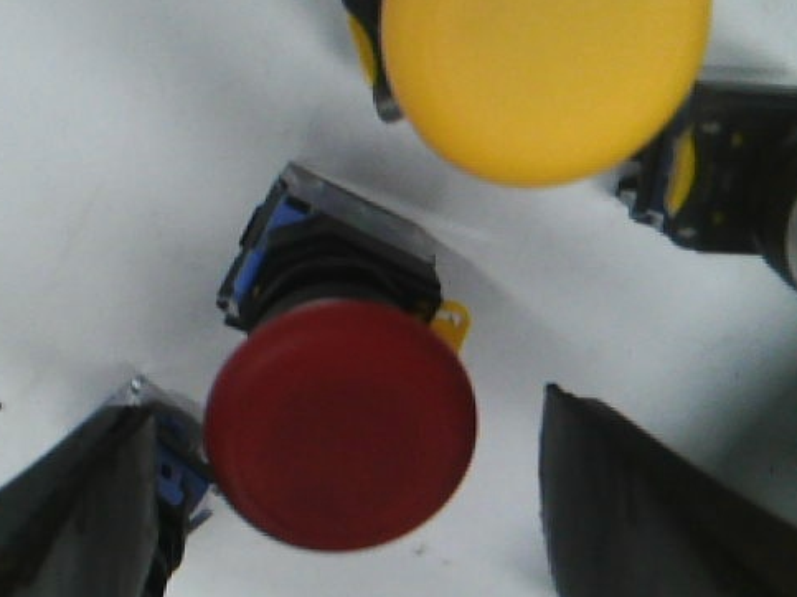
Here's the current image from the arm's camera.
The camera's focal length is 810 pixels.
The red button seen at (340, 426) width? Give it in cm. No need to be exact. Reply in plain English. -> Just about 4 cm.
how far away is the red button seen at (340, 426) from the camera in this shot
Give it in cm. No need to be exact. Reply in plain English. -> I'd say 11 cm.
